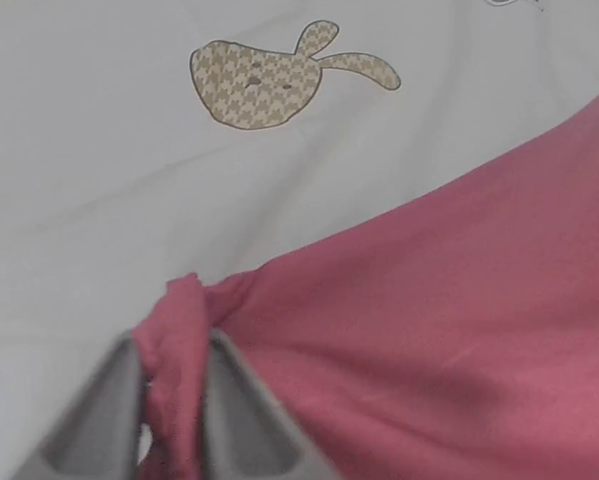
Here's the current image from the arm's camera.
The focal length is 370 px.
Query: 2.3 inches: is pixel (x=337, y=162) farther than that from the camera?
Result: Yep
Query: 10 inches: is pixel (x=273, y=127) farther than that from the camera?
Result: Nope
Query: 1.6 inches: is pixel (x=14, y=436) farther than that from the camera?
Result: Yep
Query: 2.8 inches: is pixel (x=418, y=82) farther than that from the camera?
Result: Yep
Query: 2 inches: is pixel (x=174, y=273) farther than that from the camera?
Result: Yep
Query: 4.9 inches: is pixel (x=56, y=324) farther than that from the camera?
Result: Nope
